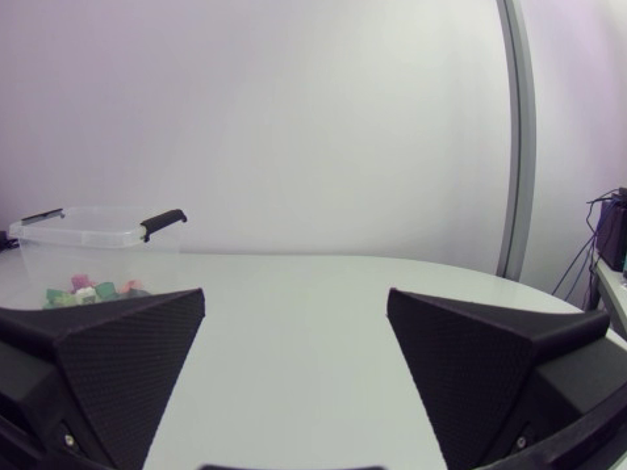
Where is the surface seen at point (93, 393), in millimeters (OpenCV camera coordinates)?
(-44, 33, 42)

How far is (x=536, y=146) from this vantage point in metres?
0.784

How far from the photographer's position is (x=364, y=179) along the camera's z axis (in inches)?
31.02

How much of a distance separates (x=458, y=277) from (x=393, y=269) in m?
0.160

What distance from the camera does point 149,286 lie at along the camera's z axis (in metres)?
0.358

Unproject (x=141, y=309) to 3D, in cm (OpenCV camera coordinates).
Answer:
(-4.1, 1.9, 6.2)

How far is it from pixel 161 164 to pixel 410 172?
0.695 m

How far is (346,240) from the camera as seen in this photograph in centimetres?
82.6

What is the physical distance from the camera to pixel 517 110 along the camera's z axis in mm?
546

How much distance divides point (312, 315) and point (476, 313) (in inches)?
17.47

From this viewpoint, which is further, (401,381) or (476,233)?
(476,233)

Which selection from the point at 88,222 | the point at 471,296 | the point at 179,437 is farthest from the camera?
the point at 471,296

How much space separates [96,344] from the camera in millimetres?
46

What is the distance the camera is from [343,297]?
1.839ft

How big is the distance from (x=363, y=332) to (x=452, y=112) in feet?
2.243

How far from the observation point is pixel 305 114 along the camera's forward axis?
73.2 cm

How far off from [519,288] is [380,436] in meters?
0.520

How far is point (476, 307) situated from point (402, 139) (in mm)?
782

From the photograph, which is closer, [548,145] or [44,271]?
[44,271]

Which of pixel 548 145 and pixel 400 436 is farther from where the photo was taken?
pixel 548 145

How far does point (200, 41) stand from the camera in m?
0.650

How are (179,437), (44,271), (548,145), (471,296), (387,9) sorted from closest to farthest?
(179,437)
(44,271)
(471,296)
(387,9)
(548,145)

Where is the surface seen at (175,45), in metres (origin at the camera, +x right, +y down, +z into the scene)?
(-0.380, -0.527, 0.644)
